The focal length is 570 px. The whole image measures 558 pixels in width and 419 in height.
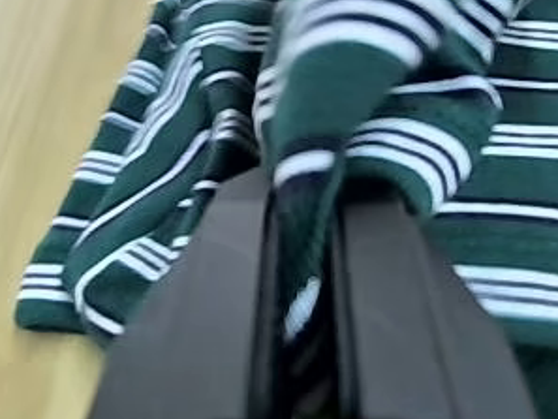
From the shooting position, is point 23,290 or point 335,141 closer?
point 335,141

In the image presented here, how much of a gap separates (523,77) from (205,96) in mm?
94

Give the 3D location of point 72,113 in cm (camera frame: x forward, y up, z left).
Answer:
(18.4, 3.2, 6.9)

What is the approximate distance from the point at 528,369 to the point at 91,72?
0.160 meters

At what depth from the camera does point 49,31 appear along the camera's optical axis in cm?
20.4

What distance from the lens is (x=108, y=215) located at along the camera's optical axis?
0.162 meters

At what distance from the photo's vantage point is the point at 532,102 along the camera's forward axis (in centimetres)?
16.4

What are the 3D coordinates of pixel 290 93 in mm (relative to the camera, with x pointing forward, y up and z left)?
(81, 17, -2)

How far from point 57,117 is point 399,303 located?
153 mm

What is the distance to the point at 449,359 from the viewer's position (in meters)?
0.061

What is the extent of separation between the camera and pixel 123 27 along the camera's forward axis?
0.201 m

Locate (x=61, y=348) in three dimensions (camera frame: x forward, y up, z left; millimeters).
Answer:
(150, -36, 57)

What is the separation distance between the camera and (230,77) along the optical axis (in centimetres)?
16.1

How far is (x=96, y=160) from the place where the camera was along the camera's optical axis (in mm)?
170

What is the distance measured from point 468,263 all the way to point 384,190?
0.263 feet

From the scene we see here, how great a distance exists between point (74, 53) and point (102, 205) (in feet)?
0.222

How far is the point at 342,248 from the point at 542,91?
12.5 cm

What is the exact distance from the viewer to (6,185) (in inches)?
6.80

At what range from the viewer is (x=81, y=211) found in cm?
16.2
